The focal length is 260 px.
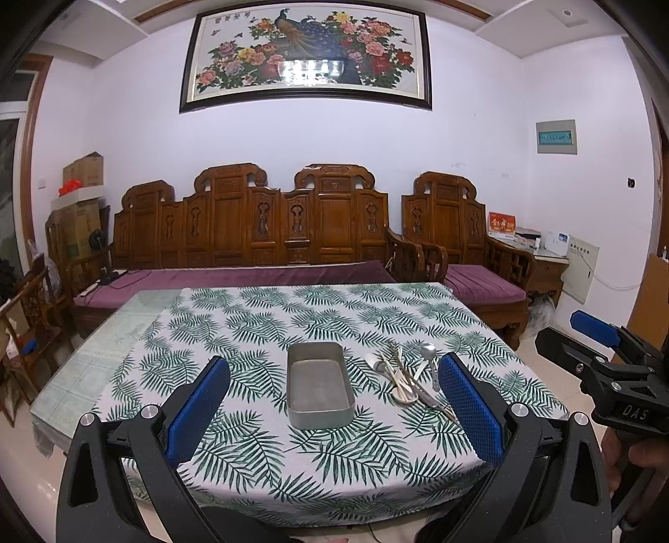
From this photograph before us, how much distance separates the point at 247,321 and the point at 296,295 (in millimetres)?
235

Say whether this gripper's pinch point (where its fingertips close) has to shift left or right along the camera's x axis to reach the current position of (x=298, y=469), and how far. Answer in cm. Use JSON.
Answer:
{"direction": "left", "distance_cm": 5.8}

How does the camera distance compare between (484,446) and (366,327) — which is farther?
(366,327)

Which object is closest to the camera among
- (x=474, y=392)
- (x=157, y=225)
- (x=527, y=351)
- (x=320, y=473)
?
(x=474, y=392)

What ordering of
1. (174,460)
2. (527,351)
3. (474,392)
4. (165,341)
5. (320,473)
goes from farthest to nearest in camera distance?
(527,351) → (165,341) → (320,473) → (474,392) → (174,460)

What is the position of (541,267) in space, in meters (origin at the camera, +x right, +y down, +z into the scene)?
(1.416, -0.112, 1.338)

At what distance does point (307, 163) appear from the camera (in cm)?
155.8

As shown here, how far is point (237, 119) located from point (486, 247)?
2.013 metres

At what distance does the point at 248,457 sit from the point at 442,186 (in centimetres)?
187.2

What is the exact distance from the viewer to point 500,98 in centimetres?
140.0

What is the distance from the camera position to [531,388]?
18.03 inches

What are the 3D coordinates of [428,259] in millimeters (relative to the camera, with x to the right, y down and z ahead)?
(491, -129, 1273)

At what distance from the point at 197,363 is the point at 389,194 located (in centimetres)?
155.5

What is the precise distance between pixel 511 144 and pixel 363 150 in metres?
1.323

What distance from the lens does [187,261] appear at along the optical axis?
5.157 ft

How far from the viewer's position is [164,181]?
1466 mm

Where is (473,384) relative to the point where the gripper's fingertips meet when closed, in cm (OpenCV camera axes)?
(5.7, 0.6, -4.2)

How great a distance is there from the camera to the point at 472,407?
8.2cm

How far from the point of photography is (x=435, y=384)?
521 millimetres

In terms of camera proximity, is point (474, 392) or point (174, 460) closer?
point (174, 460)

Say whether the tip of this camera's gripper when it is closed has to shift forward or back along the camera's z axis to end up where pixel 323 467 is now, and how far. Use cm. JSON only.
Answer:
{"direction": "forward", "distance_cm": 21.1}

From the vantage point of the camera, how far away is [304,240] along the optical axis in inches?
64.02

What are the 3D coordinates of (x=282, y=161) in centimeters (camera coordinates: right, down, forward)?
(-34.2, -80.8, 153.8)

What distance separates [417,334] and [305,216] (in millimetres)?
1153

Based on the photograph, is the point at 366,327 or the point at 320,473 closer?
the point at 320,473

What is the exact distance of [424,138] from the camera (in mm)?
1538

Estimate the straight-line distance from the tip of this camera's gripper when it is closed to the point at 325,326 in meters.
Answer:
0.633
